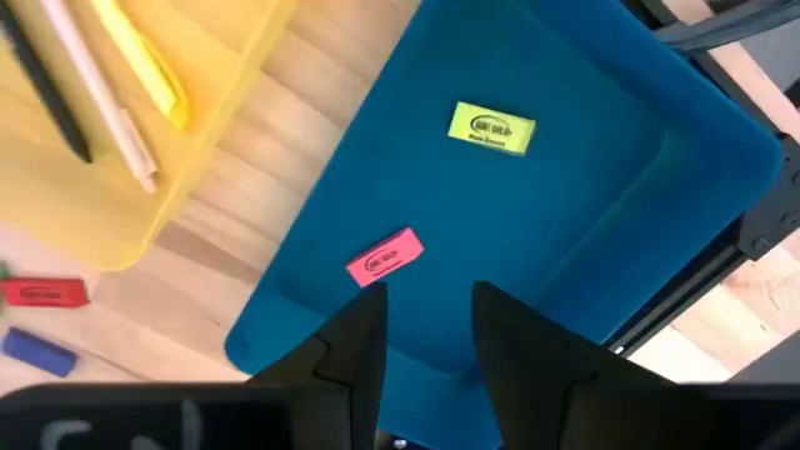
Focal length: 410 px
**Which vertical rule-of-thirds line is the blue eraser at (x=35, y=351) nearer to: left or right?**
Left.

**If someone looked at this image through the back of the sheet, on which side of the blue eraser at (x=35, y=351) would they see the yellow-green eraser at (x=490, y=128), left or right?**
Left.

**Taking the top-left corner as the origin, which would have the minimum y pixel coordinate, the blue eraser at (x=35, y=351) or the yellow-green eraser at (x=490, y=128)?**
The yellow-green eraser.

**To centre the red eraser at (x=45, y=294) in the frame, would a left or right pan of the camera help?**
Left.

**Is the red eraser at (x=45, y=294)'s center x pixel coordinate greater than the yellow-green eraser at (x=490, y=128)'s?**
No.

